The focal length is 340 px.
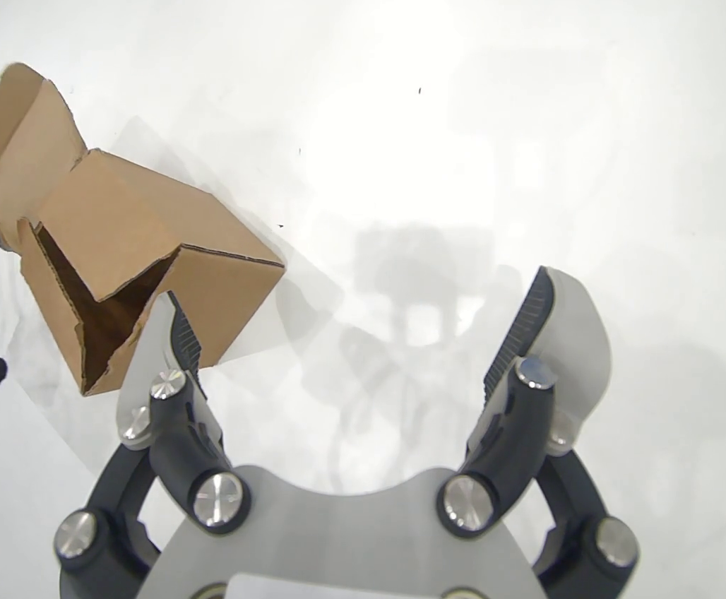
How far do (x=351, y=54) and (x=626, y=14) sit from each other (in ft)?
0.47

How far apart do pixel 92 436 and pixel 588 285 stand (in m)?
0.33

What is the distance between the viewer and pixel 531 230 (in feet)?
0.56

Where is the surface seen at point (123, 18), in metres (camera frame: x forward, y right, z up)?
(0.246, -0.203, 0.239)

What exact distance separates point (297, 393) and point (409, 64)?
0.20 meters

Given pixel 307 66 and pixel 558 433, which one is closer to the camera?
pixel 558 433

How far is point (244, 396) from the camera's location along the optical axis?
0.20m

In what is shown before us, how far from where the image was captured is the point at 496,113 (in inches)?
6.87

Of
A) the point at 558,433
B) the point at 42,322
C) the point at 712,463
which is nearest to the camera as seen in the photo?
the point at 558,433

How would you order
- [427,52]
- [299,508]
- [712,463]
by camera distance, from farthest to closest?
[427,52], [712,463], [299,508]

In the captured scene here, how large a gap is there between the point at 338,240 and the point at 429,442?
0.12m

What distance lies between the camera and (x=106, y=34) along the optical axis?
0.820 ft

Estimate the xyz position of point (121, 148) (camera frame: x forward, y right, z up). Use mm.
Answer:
(237, -184, 116)

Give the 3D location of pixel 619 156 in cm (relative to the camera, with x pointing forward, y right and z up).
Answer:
(16.1, 12.1, 6.7)

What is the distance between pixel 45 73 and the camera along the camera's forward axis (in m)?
0.27

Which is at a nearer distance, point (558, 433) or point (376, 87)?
point (558, 433)

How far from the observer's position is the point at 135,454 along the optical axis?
77mm

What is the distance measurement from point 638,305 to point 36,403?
0.40m

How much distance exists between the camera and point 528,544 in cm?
16.5

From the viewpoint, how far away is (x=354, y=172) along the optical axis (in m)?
0.19

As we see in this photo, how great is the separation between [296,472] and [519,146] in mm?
211

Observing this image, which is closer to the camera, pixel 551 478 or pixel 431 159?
pixel 551 478

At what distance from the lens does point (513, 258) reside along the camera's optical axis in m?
0.17
